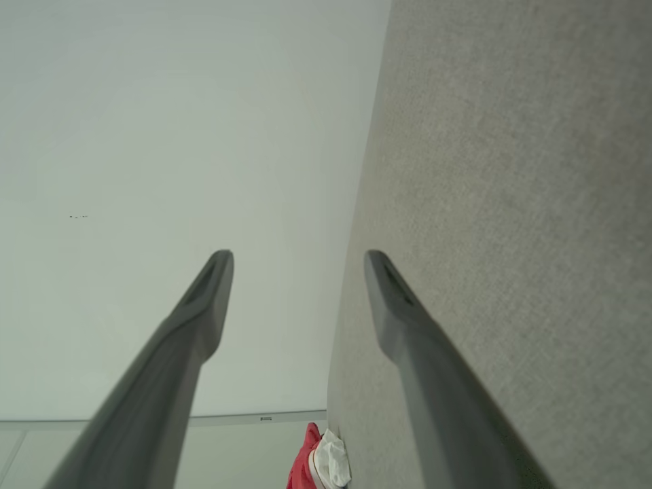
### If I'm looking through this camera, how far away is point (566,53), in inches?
about 5 inches

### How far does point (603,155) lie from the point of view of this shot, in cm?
about 11 centimeters

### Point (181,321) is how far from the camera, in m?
about 0.08 meters

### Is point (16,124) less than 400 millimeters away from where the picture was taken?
no

